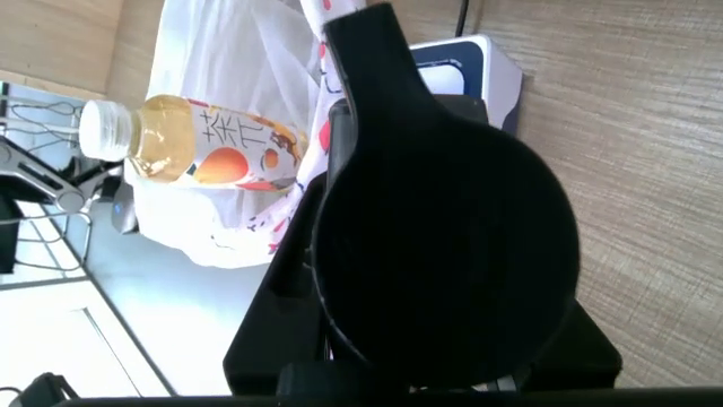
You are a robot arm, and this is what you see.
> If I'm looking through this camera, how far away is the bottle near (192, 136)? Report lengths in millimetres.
272 mm, roughly.
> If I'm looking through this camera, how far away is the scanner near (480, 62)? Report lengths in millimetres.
202 mm, roughly.
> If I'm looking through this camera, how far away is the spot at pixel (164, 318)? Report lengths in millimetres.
1896 mm, roughly.
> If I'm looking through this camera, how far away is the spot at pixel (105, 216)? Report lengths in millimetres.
2428 mm, roughly.
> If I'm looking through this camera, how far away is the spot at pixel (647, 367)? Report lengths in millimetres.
191 mm, roughly.
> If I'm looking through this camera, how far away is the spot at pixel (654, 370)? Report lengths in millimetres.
189 mm, roughly.
